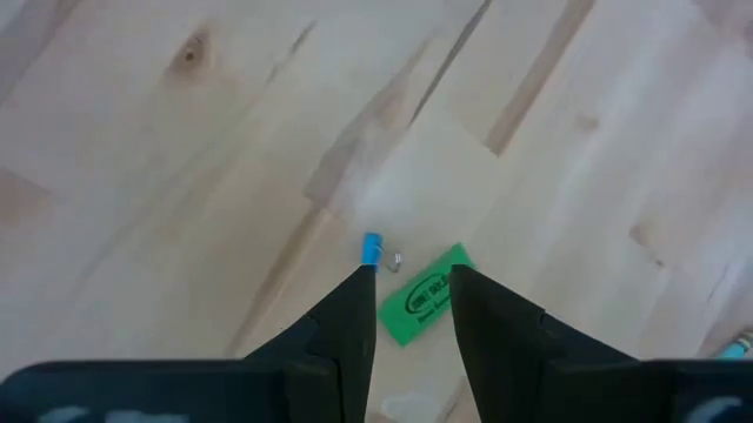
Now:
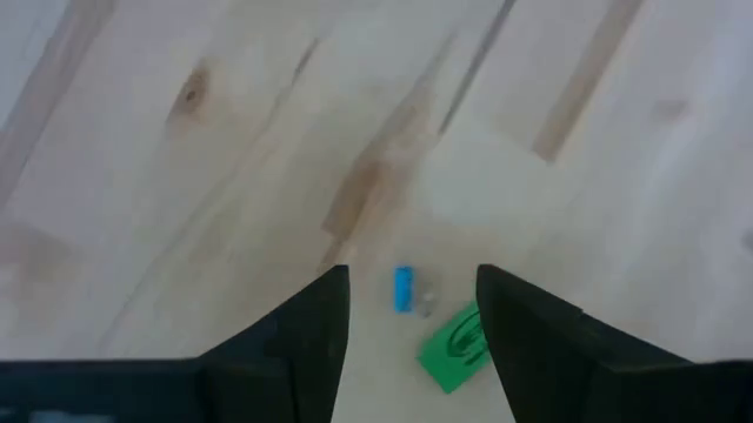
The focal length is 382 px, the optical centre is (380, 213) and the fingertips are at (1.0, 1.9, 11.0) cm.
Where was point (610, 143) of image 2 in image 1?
[542, 146]
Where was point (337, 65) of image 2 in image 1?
[328, 49]
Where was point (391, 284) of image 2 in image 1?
[361, 246]
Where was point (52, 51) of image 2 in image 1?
out of view
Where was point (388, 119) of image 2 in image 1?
[369, 103]
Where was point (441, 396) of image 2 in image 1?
[397, 350]
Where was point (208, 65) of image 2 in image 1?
[209, 31]
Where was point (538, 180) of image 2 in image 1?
[485, 170]
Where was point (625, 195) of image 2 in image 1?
[550, 190]
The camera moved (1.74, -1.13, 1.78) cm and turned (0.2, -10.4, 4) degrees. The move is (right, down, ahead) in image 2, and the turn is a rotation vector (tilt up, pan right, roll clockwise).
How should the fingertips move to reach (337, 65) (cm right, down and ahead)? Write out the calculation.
In image 1: (328, 49)
Lens distortion: small
Without the rotation = (328, 49) rotated by (-0.2, 10.4, -4) degrees = (387, 54)
Parallax in x = 387 - 337 = 50 px
Pixels from centre = 387 - 380 = 7 px
Depth = (focal length * move right - pixels from centre * move ahead) / parallax = (382 * 1.74 - 7 * 1.78) / 50 = (664.68 - 12.46) / 50 = 652.22 / 50 = 13.0 cm
Right of the camera = (x - centre x) * depth / focal length = (337 - 380) * 13.0 / 382 = -1.5 cm
Down from the camera = (y - centre y) * depth / focal length = (65 - 213) * 13.0 / 382 = -5.0 cm
Offset = (right, down, depth) - fingertips = (-1.5, -5.0, 13.0) - (1.0, 1.9, 11.0) = (-2.5, -6.9, 2.0) cm
Would the fingertips close on that exact spot? no
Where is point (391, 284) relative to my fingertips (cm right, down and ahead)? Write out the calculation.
In image 1: (361, 246)
Lens distortion: small
Without the rotation = (361, 246) rotated by (-0.2, 10.4, -4) degrees = (433, 246)
Parallax in x = 433 - 391 = 42 px
Pixels from centre = 433 - 380 = 53 px
Depth = (focal length * move right - pixels from centre * move ahead) / parallax = (382 * 1.74 - 53 * 1.78) / 42 = (664.68 - 94.34) / 42 = 570.34 / 42 = 13.6 cm
Right of the camera = (x - centre x) * depth / focal length = (391 - 380) * 13.6 / 382 = 0.4 cm
Down from the camera = (y - centre y) * depth / focal length = (284 - 213) * 13.6 / 382 = 2.5 cm
Offset = (right, down, depth) - fingertips = (0.4, 2.5, 13.6) - (1.0, 1.9, 11.0) = (-0.6, 0.6, 2.6) cm
Would the fingertips close on that exact spot? no
